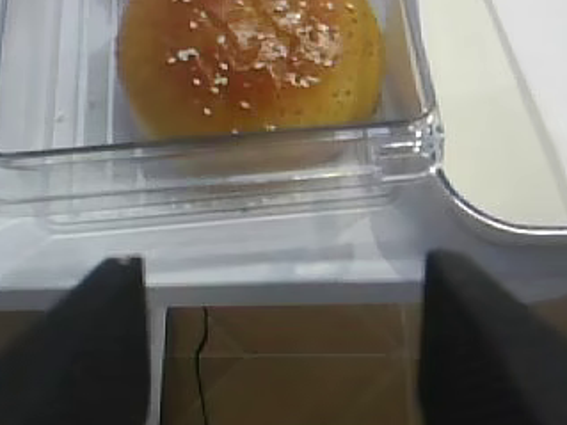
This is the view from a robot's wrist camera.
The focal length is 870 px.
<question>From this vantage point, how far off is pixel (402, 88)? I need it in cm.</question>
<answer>29.1 cm</answer>
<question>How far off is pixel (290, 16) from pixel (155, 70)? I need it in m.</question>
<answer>0.047 m</answer>
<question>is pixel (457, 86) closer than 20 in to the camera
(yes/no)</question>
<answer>yes</answer>
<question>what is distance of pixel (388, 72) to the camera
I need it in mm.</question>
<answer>301 mm</answer>
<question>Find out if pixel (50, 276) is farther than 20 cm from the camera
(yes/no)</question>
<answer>yes</answer>
